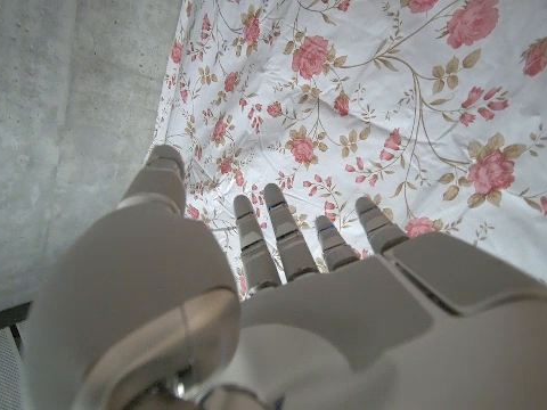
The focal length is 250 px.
(1) If you measured from the camera, would point x=364, y=41 or point x=54, y=198 be closer?
[A] point x=54, y=198
[B] point x=364, y=41
Solution: B
(2) What depth would a depth sensor at the camera report for point x=39, y=49?
[A] 121.2 centimetres
[B] 65.5 centimetres
[C] 224.6 centimetres
[D] 35.3 centimetres
Solution: B
(3) Distance from camera to point x=353, y=88: does it exceed 70 centimetres?
[A] Yes
[B] No
Solution: B
(4) how far away is point x=397, y=185 from the camera in this shot
[A] 47.5 centimetres
[B] 26.7 centimetres
Solution: A
(5) How far away does point x=295, y=188 sit from the point where this was shot?
[A] 60.1 centimetres
[B] 12.8 centimetres
[C] 35.9 centimetres
[D] 21.4 centimetres
Solution: A
